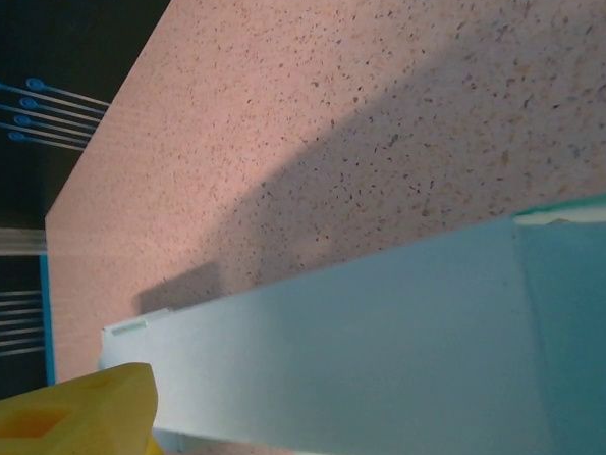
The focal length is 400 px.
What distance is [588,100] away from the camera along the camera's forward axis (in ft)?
0.51

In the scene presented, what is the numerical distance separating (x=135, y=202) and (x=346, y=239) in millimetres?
308

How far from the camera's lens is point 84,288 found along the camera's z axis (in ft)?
1.86

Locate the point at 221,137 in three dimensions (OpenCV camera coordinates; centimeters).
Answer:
(-6.8, -7.5, 33.3)

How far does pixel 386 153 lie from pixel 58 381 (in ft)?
2.25

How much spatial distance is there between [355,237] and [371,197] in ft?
0.08

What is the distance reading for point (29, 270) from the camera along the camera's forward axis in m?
0.78

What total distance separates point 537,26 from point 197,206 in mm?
277

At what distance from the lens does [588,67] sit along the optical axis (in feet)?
0.51

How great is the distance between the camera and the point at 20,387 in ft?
2.28

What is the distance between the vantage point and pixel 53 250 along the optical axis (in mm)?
700

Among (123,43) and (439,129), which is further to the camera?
(123,43)

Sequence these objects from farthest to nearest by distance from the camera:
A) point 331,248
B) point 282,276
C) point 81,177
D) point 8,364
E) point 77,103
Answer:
point 8,364 > point 81,177 > point 77,103 > point 282,276 > point 331,248

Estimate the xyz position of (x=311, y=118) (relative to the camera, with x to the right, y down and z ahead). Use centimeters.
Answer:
(0.5, -7.0, 26.0)

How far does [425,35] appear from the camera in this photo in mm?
205

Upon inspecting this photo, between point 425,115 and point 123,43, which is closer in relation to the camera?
point 425,115

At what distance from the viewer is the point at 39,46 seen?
0.42m

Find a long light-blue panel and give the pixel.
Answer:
(380, 343)
